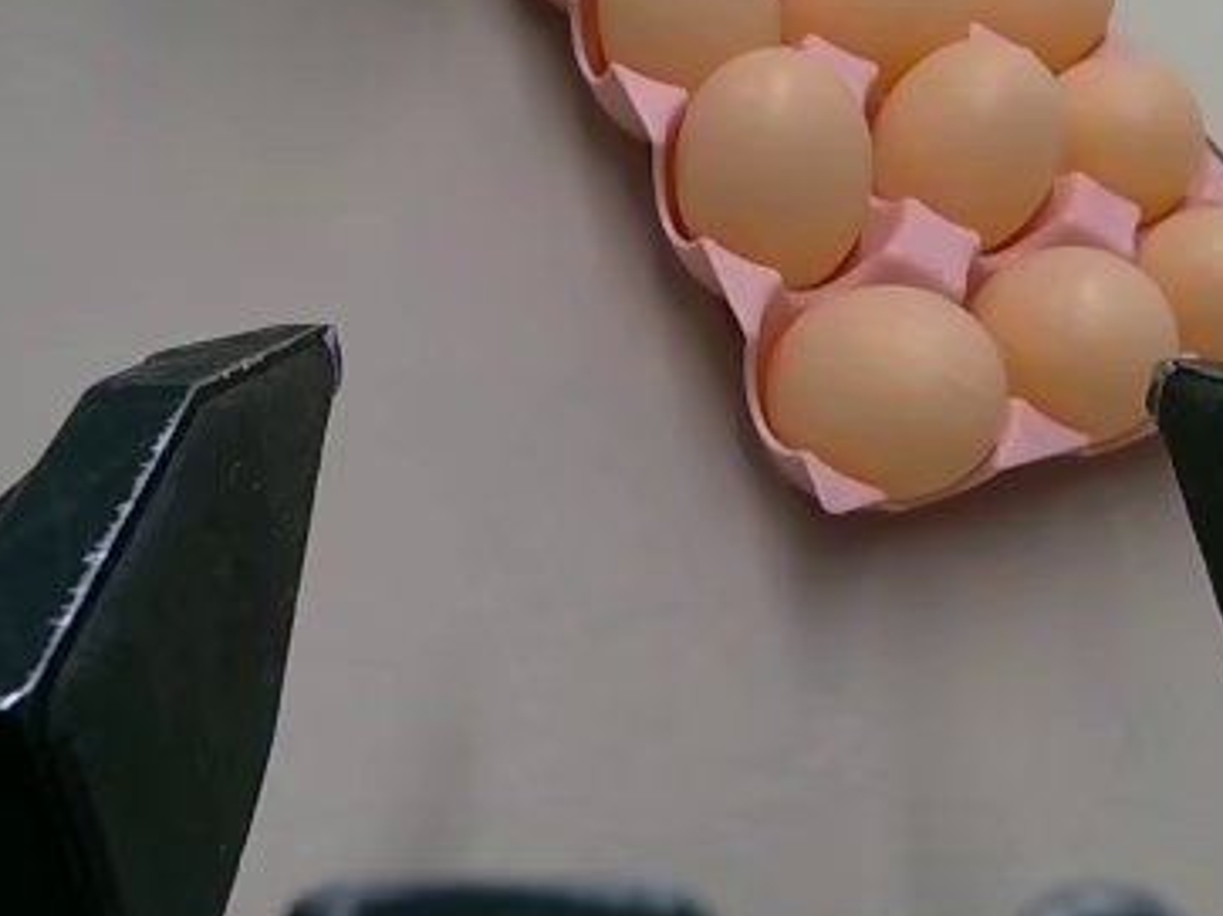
Tell me if the smooth tan-orange oval egg @ [886, 387] would slide into a 1.6 cm opening without touching the sides. Yes or no?
No.
distance the smooth tan-orange oval egg @ [886, 387] and the egg carton @ [910, 245]
(Unit: cm)
4.4 cm.
